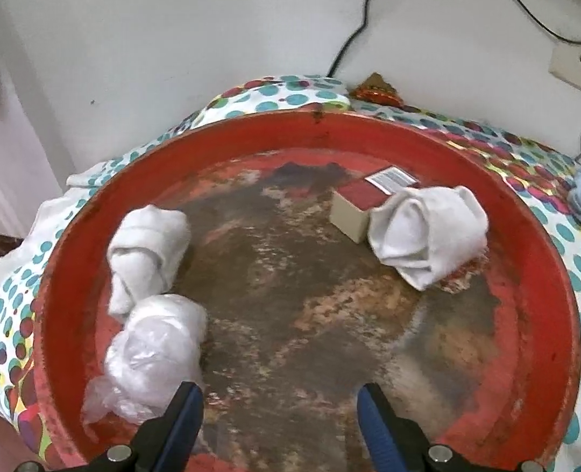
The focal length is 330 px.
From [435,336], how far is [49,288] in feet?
0.73

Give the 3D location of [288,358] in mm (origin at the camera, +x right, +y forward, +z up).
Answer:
(-1, 160, -62)

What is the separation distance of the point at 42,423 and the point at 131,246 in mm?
118

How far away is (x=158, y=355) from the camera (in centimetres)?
12.5

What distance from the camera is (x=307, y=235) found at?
22.5 cm

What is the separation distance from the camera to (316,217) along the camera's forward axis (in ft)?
0.78

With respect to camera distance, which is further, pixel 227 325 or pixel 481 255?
pixel 481 255

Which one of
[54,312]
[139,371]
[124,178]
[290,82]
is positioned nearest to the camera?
[139,371]

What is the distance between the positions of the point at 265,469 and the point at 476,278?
17.5 cm

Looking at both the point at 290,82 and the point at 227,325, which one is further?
the point at 290,82

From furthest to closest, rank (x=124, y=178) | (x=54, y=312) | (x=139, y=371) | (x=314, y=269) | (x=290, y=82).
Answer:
1. (x=290, y=82)
2. (x=124, y=178)
3. (x=314, y=269)
4. (x=54, y=312)
5. (x=139, y=371)

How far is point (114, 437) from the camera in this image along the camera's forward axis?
0.402 feet

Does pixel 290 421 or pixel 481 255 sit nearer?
pixel 290 421

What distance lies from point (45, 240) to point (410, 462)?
595mm

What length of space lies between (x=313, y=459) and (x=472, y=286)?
147mm

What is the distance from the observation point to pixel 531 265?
7.14 inches

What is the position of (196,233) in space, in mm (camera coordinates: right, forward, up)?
(-66, 228, 3)

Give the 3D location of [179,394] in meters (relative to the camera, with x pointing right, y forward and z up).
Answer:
(-0.037, 0.095, -0.051)

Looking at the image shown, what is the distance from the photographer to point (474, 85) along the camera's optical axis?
0.36 m

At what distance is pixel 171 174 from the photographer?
26.6cm

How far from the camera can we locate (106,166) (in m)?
0.59

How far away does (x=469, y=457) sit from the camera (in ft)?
0.38

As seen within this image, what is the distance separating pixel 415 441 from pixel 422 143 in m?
0.25
